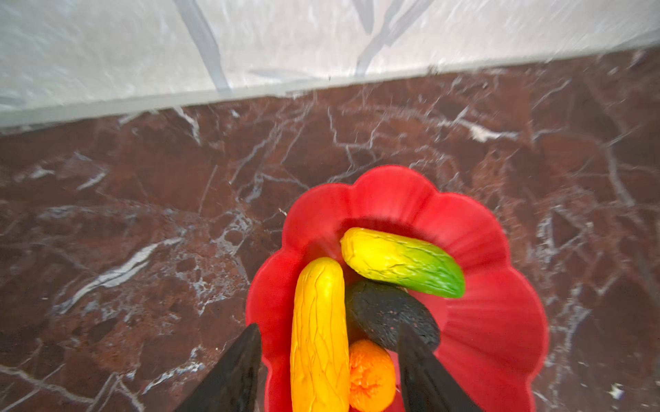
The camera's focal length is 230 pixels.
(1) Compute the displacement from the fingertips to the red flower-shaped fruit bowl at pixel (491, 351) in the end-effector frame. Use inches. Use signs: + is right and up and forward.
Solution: (+6.0, -4.7, +2.8)
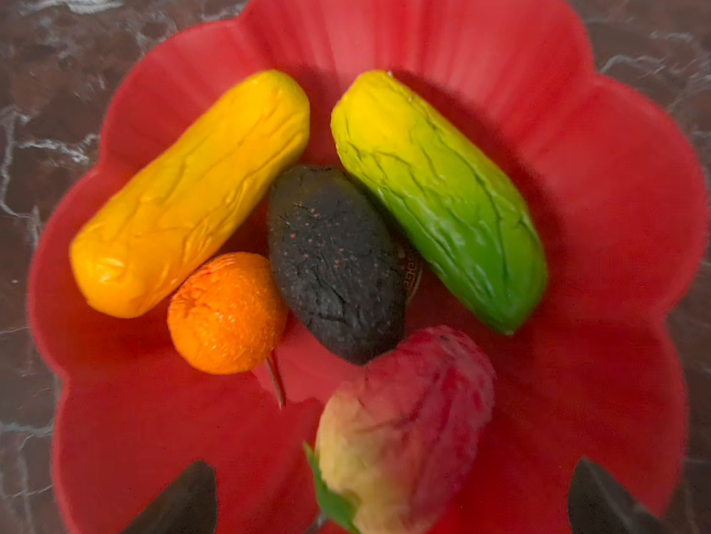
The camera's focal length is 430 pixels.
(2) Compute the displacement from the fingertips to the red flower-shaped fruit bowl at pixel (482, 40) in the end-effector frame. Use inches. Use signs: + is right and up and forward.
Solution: (+1.8, +2.8, +5.9)
